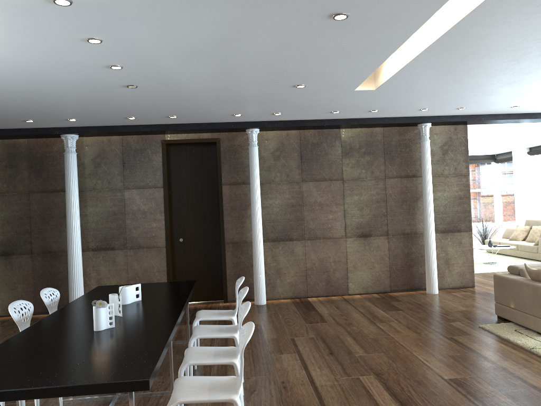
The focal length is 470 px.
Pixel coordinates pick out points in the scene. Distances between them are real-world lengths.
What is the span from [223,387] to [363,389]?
4.95 feet

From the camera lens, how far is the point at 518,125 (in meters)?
9.30

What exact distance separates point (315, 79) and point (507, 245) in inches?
320

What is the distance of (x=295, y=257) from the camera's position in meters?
8.06

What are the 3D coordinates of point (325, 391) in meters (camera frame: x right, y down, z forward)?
(0.47, 1.62, 4.02)

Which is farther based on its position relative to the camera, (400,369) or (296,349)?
(296,349)

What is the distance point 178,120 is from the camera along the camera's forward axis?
23.8 feet

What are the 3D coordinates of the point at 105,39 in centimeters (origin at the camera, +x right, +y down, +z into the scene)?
(-131, -130, 372)

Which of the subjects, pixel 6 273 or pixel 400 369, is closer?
pixel 400 369

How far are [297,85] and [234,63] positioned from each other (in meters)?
1.14

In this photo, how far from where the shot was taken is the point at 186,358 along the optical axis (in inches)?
144

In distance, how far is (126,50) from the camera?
4.00 metres

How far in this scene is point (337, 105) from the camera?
6686 mm

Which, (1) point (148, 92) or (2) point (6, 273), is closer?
(1) point (148, 92)

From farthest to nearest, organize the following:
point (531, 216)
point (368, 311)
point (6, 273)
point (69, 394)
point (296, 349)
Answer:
1. point (531, 216)
2. point (6, 273)
3. point (368, 311)
4. point (296, 349)
5. point (69, 394)

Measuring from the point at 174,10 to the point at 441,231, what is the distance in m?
6.51

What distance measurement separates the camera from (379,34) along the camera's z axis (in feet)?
12.8

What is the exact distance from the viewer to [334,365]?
15.4 feet

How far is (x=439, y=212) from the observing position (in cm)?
828

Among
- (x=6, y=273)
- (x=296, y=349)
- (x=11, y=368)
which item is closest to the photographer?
(x=11, y=368)

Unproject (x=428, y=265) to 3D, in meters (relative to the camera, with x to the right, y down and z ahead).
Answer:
(2.68, 1.07, 7.97)

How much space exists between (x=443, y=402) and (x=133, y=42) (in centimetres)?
381

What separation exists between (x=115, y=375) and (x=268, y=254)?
5.52 meters
